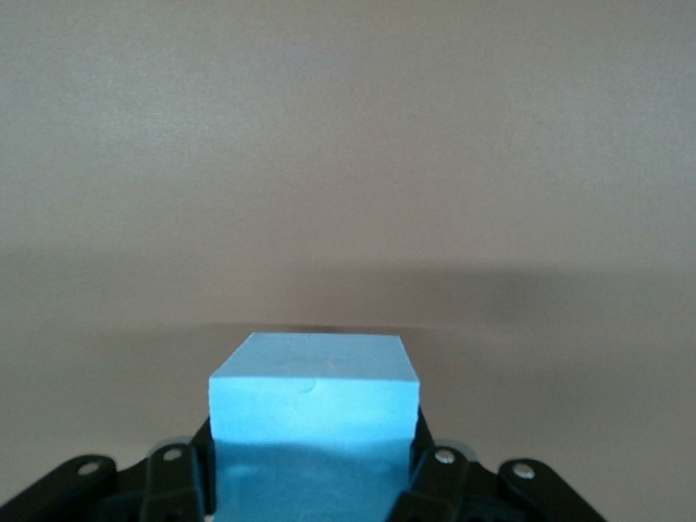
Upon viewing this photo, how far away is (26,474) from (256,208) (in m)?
0.19

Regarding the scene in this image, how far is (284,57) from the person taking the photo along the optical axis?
0.20 meters

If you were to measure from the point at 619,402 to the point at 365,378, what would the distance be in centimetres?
18.2

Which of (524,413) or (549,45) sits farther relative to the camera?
(524,413)

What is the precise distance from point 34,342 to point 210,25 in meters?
0.18

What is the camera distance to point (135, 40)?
19.5cm

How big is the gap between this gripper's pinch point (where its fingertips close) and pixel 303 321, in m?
0.06

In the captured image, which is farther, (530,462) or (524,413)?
(524,413)

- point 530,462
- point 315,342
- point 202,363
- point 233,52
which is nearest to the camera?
point 530,462

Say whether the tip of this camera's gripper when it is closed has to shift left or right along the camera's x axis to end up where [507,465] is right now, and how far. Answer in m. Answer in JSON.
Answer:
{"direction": "right", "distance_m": 0.051}

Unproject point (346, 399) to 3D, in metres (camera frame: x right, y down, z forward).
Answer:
(-0.001, 0.040, 0.122)

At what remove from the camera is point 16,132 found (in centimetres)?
20.0

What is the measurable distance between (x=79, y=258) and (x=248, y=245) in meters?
0.09

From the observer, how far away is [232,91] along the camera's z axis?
0.653 ft

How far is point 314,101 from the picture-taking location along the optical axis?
200mm

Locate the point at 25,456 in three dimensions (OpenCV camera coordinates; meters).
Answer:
(-0.175, 0.104, 0.225)

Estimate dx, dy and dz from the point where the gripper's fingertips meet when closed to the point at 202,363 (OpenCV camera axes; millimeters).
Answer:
(-66, -7, 55)

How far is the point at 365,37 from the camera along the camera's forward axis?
0.645ft

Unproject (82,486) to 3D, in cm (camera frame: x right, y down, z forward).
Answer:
(-6.4, 5.3, 9.9)

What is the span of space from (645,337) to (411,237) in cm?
13.7

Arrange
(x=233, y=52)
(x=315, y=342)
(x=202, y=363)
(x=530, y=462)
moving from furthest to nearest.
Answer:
(x=202, y=363) → (x=233, y=52) → (x=315, y=342) → (x=530, y=462)

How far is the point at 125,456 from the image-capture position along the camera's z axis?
22.6cm

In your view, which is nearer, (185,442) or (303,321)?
(185,442)

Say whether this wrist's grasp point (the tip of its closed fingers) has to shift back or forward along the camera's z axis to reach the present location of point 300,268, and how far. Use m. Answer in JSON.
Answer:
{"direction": "forward", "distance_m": 0.049}

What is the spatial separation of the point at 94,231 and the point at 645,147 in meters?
0.28

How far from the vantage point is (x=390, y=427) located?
0.403 feet

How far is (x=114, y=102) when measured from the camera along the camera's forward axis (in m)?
0.20
